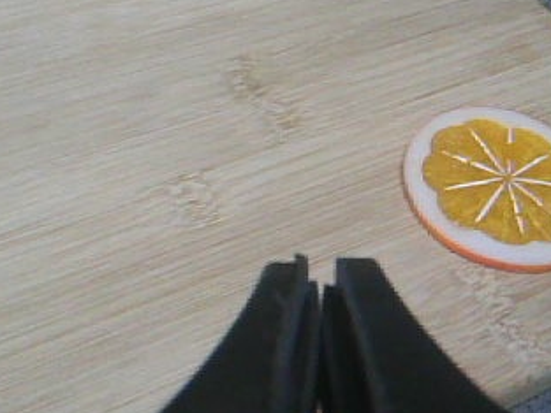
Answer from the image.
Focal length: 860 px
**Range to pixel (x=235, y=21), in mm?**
It's roughly 285 mm from the lens.

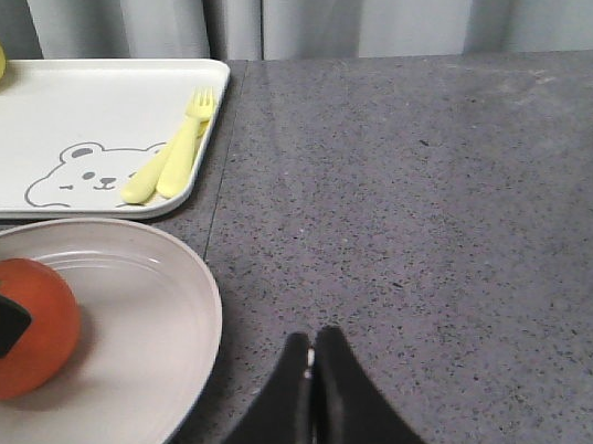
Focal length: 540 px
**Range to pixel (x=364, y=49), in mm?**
It's roughly 639 mm from the lens.

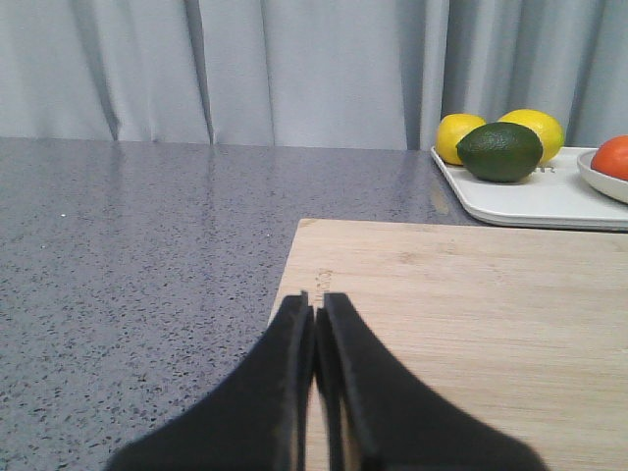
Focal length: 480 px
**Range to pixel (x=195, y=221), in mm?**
It's roughly 428 mm from the lens.

